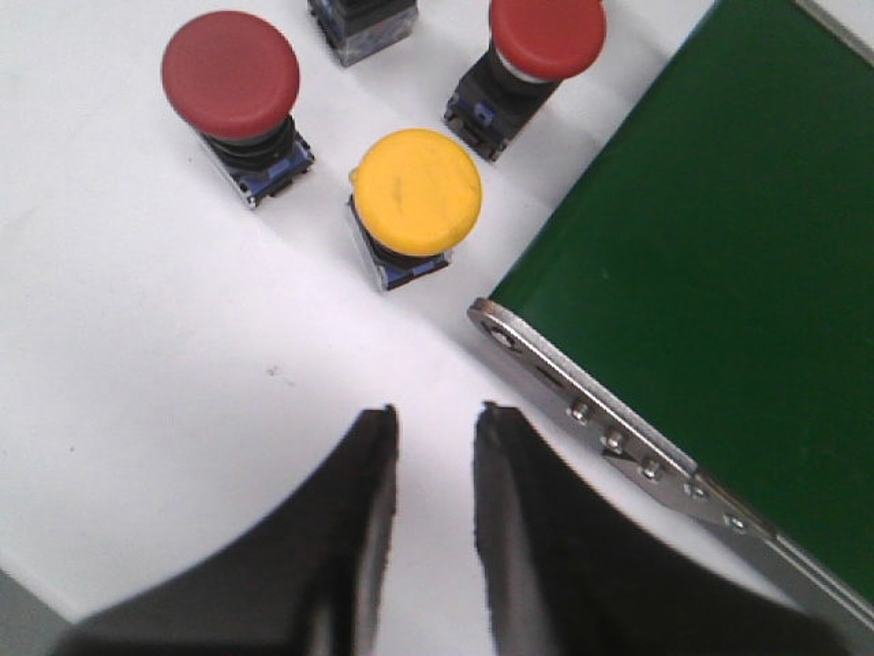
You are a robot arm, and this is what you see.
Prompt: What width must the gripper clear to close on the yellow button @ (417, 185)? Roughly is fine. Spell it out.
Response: Four centimetres.

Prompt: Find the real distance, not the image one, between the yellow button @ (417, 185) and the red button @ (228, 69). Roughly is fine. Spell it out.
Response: Six centimetres.

